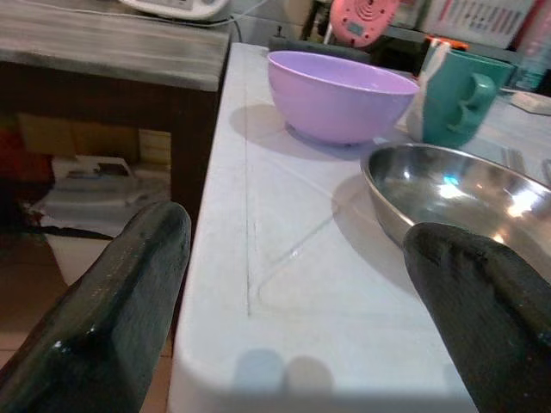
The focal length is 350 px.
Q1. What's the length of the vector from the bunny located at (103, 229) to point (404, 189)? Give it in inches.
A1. bunny not found

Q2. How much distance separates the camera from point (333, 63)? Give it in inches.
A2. 15.1

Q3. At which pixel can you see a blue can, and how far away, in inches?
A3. not visible

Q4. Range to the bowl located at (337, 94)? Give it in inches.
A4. 10.6

